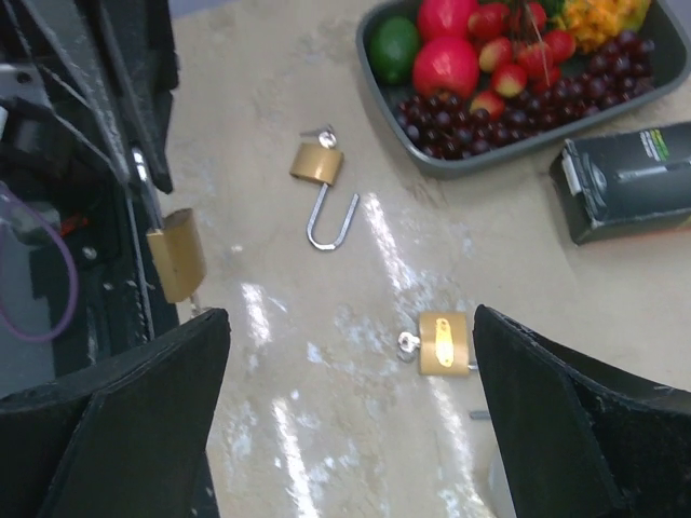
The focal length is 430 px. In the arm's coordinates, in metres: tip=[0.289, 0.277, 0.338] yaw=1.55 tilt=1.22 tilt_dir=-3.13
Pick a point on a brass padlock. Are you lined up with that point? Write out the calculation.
Brass padlock: pixel (443, 348)
Going straight down, the gripper lands at: (375, 383)
Error right in the image ≈ 0.071 m
Error up in the image ≈ 0.034 m
Image right, in the arm's axes = (cos(yaw), sin(yaw)) = (cos(1.55), sin(1.55)) = (0.021, 1.000)
Image up, in the arm's axes = (-sin(yaw), cos(yaw)) = (-1.000, 0.021)
Move = error right × image right + error up × image up = 0.071 × (0.021, 1.000) + 0.034 × (-1.000, 0.021) = (-0.033, 0.072) m
Target = tip + move = (0.289, 0.277) + (-0.033, 0.072) = (0.256, 0.349) m
Length of the move = √((-0.033)² + 0.072²) = 0.079 m
Lined up (within 0.02 m)? 0.079 ≥ 0.02, so no
